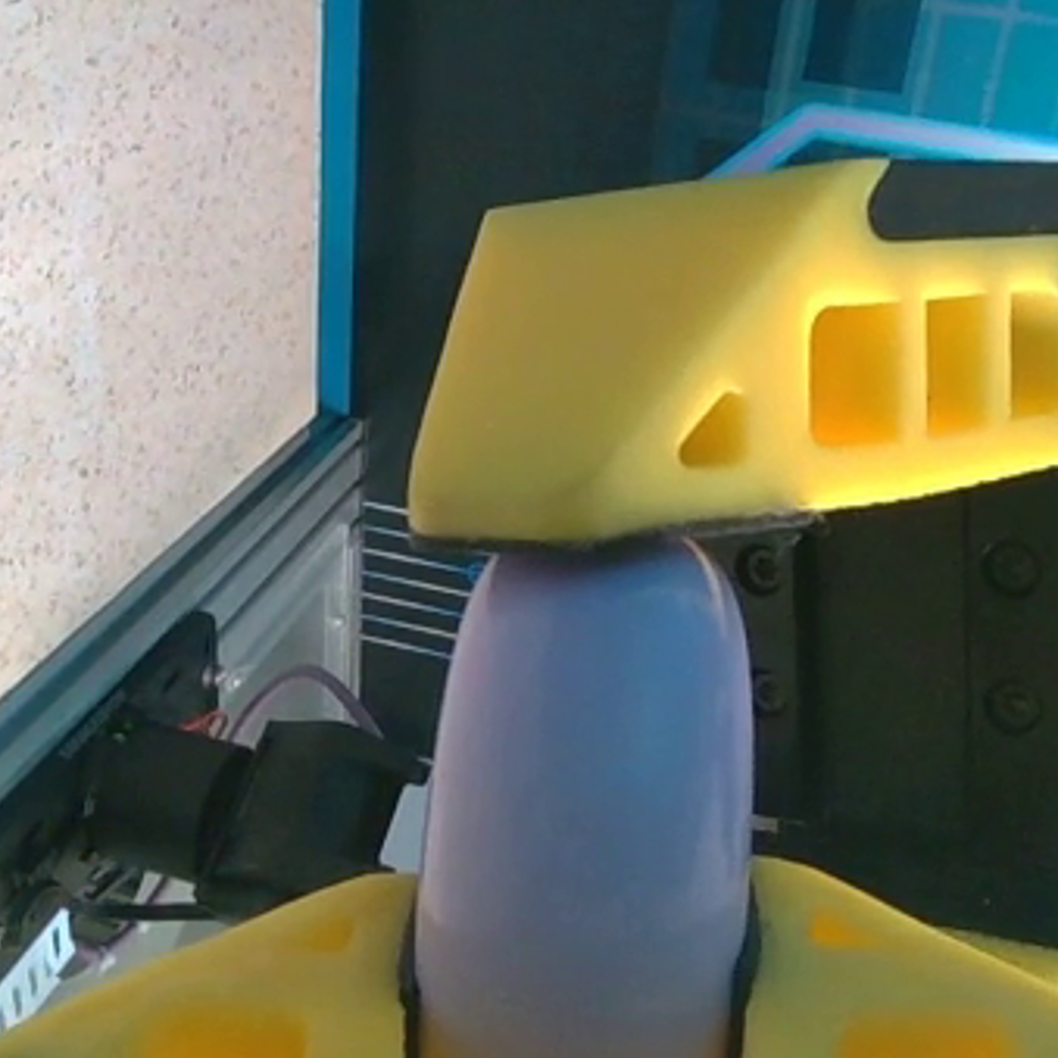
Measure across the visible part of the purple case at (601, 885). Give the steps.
True size: about 1.9 cm
Opposite edges: (420, 881), (747, 889)
Size in the image = sqrt((747 - 420)^2 + (889 - 881)^2) = 327 px
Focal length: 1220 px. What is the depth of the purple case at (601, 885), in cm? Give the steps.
Depth = focal length * true size / size in the image = 1220 * 1.9 / 327 = 7.1 cm
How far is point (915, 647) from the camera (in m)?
0.148
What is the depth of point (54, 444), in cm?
46.7
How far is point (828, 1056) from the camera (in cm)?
6.4
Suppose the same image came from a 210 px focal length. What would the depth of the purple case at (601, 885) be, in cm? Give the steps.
Depth = focal length * true size / size in the image = 210 * 1.9 / 327 = 1.2 cm
